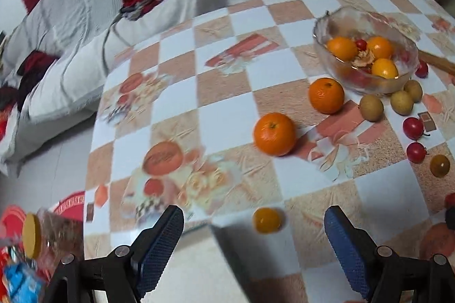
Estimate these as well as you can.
Side to side, the width of the small orange fruit at (275, 135) is about 3.7 cm.
Along the camera's viewing axis, the small orange fruit at (275, 135) is 17.5 cm out.
